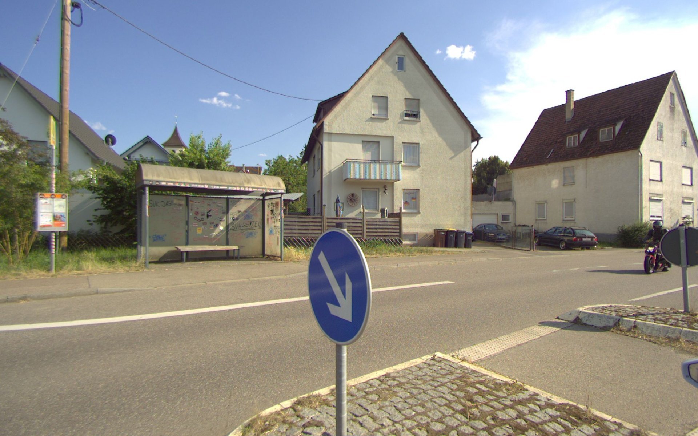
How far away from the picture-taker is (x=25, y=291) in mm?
6350

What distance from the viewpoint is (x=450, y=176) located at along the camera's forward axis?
22.0m

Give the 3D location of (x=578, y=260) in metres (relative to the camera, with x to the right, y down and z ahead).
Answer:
(8.84, 1.49, 13.98)

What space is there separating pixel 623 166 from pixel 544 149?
6.69 meters

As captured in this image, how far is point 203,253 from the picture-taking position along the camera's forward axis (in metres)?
11.4

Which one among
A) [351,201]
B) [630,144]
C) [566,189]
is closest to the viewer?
[351,201]

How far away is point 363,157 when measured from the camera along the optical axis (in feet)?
69.3

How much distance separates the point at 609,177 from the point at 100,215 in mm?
31173

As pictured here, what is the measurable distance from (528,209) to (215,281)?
30871 millimetres

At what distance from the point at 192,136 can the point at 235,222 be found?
20585mm

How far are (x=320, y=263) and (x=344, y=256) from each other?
7.71ft

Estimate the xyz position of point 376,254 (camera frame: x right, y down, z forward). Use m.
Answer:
(0.95, 1.26, 13.75)

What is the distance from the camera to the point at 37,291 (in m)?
6.32

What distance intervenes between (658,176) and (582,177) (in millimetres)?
5020

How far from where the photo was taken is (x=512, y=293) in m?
7.43

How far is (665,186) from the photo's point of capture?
27.3m

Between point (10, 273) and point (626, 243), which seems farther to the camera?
point (626, 243)

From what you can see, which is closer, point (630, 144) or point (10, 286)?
point (10, 286)

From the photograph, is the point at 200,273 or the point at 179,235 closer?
the point at 200,273

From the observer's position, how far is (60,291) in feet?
21.2

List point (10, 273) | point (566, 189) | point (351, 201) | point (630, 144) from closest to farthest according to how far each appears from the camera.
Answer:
1. point (10, 273)
2. point (351, 201)
3. point (630, 144)
4. point (566, 189)

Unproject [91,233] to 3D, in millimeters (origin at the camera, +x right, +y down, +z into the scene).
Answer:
(-10246, 486, 14078)

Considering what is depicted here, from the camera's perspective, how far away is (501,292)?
7.53m
